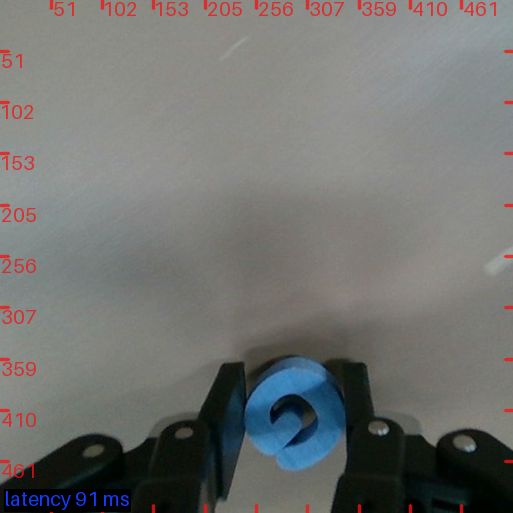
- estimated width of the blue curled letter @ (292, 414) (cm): 3
